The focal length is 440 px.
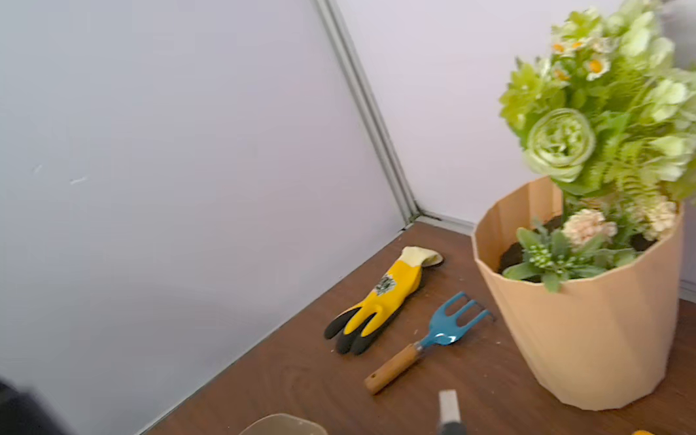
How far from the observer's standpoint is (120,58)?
0.740 m

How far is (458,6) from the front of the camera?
0.599 m

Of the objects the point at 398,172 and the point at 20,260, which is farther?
the point at 398,172

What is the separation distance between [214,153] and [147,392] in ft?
1.269

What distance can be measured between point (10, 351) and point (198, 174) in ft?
1.098

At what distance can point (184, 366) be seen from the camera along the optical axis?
828mm

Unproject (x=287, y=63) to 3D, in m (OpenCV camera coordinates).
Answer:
(-0.097, -0.259, 0.852)

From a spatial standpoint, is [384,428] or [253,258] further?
[253,258]

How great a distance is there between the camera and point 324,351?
28.49 inches

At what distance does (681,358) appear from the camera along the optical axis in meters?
0.404

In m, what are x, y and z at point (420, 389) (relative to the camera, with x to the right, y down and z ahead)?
(0.097, 0.209, 0.555)

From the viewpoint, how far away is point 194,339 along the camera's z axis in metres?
0.832

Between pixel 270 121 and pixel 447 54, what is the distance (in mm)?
346

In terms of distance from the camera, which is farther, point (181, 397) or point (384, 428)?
point (181, 397)

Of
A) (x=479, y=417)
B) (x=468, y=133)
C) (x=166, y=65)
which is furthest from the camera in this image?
(x=166, y=65)

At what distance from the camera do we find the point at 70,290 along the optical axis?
29.34 inches

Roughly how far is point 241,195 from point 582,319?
2.100ft

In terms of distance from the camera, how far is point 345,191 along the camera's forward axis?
36.90 inches

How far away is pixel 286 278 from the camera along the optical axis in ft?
2.943

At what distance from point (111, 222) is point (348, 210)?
399mm

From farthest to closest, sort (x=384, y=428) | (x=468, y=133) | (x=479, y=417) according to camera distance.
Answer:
(x=468, y=133), (x=384, y=428), (x=479, y=417)

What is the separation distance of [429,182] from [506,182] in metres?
0.226

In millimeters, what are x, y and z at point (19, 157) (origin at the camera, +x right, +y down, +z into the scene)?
(-421, -71, 704)
